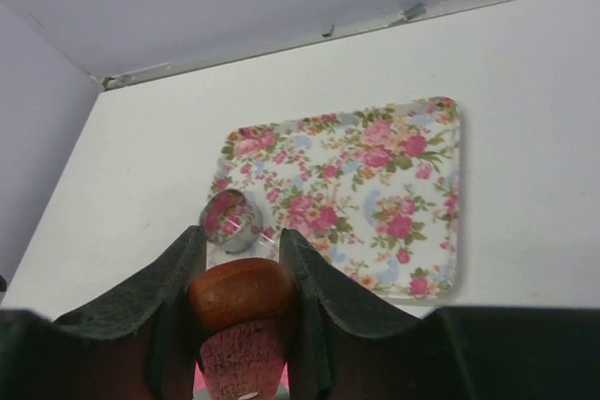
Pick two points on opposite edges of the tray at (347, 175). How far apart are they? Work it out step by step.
Real span ≈ 23.7 cm
Opposite edges: (248, 198), (458, 198)
Apparent span = 458 − 248 = 210 px
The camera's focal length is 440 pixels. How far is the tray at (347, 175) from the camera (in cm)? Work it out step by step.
Depth = focal length × real span ÷ apparent span = 440 × 23.7 ÷ 210 = 49.7 cm
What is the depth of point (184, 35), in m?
0.746
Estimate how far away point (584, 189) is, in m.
0.355
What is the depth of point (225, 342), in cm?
10.3
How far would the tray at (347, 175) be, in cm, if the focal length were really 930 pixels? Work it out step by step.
Depth = focal length × real span ÷ apparent span = 930 × 23.7 ÷ 210 = 105.0 cm
